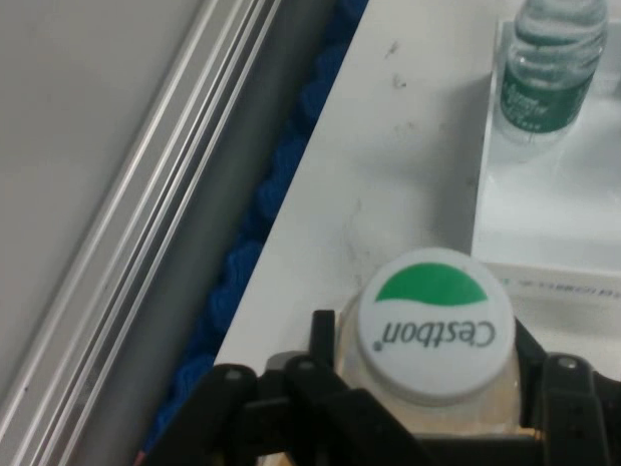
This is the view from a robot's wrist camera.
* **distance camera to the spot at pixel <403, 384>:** 139mm.
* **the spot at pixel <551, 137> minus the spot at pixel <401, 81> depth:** -73mm.
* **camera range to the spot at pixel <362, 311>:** 152mm.
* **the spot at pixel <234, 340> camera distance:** 497mm.
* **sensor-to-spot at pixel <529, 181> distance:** 486mm.
